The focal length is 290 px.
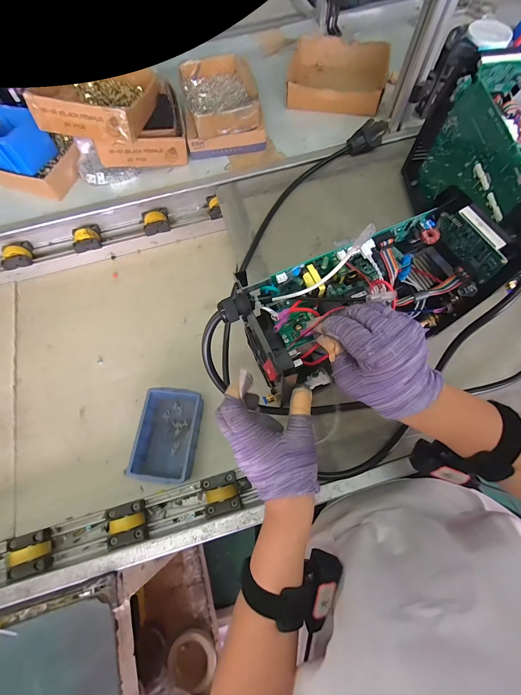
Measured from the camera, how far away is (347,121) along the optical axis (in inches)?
26.23

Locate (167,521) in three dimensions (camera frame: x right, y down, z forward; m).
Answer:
(-0.142, 0.265, 0.444)

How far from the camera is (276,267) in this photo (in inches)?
21.28

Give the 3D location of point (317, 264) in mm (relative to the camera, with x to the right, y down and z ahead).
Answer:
(62, -90, 317)

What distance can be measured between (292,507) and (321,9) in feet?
4.000

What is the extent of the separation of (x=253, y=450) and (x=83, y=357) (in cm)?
45.3

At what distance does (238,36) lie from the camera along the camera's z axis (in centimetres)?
80.8

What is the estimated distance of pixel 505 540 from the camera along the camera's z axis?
0.728ft

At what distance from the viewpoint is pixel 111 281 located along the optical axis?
0.628m

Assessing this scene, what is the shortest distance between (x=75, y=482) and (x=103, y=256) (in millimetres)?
452

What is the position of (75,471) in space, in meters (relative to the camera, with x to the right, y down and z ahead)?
(-0.317, 0.212, 0.499)

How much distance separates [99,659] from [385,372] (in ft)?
1.568

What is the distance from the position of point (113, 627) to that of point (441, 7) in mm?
1036

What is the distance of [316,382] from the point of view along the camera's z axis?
1.377 feet

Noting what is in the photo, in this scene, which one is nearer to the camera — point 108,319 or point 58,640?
point 58,640

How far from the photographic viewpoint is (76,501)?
485 millimetres

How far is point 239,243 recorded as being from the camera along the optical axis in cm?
56.7

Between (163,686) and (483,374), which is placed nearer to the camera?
(483,374)

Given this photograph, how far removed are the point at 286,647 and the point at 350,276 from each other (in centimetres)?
39.6

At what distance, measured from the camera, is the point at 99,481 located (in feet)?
1.619

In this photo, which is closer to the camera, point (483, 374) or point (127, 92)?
point (483, 374)

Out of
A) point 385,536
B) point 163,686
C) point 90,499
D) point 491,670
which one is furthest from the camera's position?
point 163,686

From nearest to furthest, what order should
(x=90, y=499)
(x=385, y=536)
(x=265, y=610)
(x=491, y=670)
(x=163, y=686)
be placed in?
(x=491, y=670) < (x=265, y=610) < (x=385, y=536) < (x=90, y=499) < (x=163, y=686)
